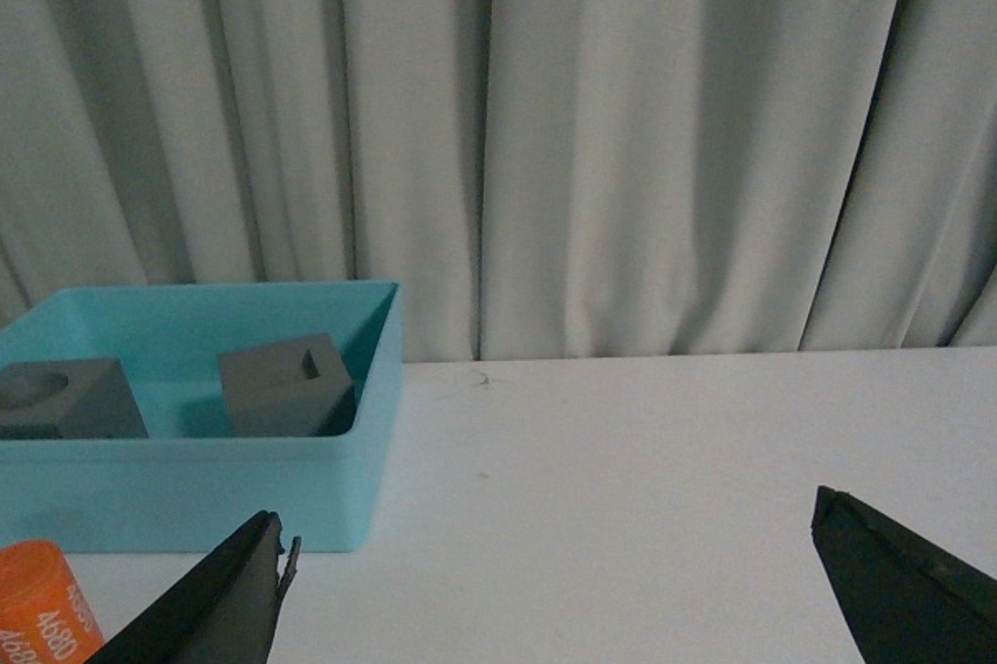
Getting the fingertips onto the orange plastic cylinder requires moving 228 millimetres left, 191 millimetres down and 146 millimetres forward.
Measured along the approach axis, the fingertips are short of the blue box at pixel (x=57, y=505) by 244 millimetres.
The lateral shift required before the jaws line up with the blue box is 274 millimetres left.
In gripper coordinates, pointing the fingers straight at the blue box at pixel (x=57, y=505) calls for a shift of 274 millimetres left and 218 millimetres down.
